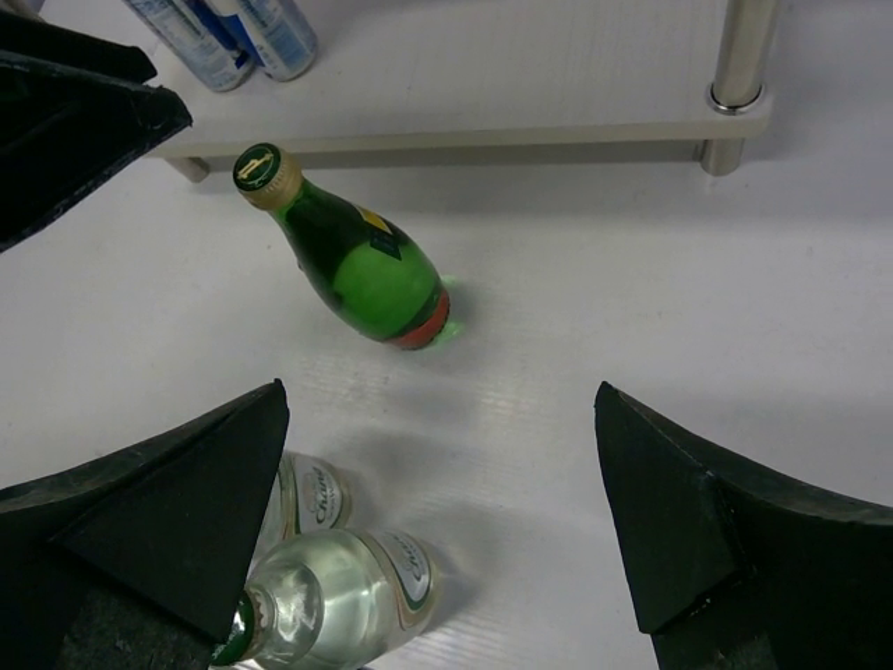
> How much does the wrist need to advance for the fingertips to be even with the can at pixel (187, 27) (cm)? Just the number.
34
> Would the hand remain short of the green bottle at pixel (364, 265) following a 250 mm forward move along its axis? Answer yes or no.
no
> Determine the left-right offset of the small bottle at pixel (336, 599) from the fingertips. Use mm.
46 to the left
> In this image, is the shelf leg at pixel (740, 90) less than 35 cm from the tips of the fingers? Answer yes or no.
yes
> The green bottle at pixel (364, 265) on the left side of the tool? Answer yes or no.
yes
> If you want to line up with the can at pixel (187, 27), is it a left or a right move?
left
